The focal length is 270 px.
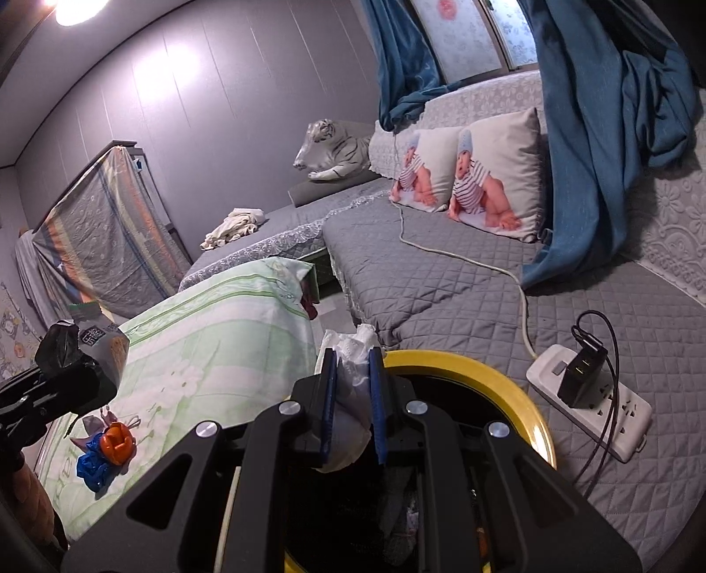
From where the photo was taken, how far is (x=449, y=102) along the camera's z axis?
1.02 meters

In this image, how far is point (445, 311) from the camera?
1.590ft

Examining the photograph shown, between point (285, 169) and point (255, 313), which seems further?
point (285, 169)

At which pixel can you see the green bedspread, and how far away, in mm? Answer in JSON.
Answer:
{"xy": [212, 352], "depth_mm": 370}

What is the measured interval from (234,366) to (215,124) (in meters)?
2.35

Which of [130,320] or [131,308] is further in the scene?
[131,308]

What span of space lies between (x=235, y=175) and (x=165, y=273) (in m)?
1.02

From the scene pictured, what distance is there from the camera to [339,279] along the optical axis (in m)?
1.14

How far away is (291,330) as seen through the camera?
0.49 metres

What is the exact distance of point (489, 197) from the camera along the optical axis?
69.3cm

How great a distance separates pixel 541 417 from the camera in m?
0.17

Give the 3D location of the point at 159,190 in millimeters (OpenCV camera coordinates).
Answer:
(-1770, -881, 1902)

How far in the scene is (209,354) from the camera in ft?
1.21

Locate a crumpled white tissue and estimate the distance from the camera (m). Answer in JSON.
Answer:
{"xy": [350, 374], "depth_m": 0.114}

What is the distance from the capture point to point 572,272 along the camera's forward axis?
407mm

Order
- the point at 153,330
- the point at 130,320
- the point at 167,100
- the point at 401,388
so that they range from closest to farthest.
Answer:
the point at 401,388
the point at 153,330
the point at 130,320
the point at 167,100

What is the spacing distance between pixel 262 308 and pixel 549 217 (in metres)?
0.76

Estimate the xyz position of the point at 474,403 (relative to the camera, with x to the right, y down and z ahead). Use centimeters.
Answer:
(12.4, 12.0, 23.9)

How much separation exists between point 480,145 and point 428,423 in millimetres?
881
